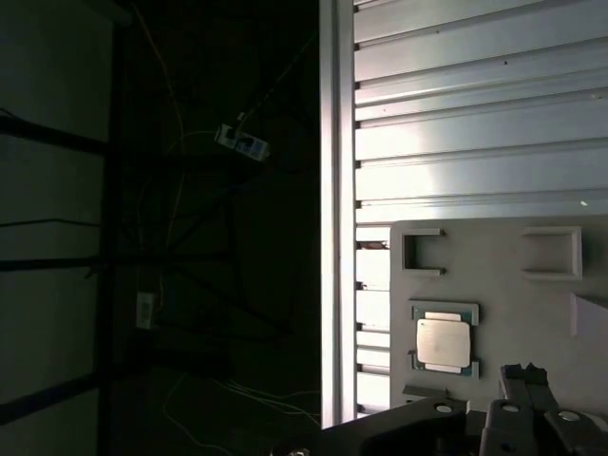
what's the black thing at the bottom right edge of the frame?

It looks like part of the gripper, black with visible screws.

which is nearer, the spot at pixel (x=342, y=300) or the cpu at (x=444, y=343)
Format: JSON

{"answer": "cpu at (x=444, y=343)"}

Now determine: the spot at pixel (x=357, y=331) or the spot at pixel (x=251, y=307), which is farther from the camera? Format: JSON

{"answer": "spot at pixel (x=251, y=307)"}

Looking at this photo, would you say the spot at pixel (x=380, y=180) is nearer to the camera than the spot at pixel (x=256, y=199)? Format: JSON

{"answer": true}

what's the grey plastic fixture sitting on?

a ribbed metal surface

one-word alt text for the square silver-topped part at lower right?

Processor

